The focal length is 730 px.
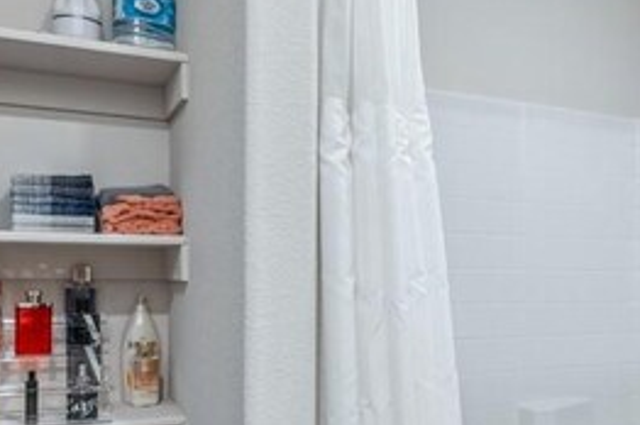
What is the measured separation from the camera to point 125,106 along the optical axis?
2073mm

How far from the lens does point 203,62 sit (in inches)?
63.6

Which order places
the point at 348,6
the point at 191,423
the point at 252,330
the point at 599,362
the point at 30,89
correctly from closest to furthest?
the point at 252,330, the point at 348,6, the point at 191,423, the point at 30,89, the point at 599,362

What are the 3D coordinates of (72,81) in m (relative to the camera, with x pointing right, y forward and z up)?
(-0.59, 2.04, 0.32)

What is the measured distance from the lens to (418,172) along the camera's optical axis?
4.38ft

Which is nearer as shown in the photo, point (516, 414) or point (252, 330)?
point (252, 330)

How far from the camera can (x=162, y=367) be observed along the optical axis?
201 cm

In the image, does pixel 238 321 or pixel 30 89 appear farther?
pixel 30 89

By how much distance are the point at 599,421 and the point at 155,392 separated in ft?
4.91

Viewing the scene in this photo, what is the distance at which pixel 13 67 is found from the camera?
6.53 feet

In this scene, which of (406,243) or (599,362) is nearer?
(406,243)

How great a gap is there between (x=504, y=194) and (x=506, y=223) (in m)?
0.10

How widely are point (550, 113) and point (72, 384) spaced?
167 cm

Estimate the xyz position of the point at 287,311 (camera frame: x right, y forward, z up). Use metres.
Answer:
(-0.05, 1.21, -0.16)

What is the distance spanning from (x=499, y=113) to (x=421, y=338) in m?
1.32

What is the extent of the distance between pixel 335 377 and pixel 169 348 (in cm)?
85

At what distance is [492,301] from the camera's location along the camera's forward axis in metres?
2.35

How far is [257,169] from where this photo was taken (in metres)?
1.21

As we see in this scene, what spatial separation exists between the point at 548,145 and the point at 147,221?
4.46 feet

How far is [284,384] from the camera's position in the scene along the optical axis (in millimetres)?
1193

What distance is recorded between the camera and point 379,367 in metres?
1.29

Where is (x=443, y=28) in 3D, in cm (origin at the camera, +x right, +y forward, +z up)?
(41, 240, 60)

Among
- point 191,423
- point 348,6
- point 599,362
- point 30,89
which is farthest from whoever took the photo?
point 599,362
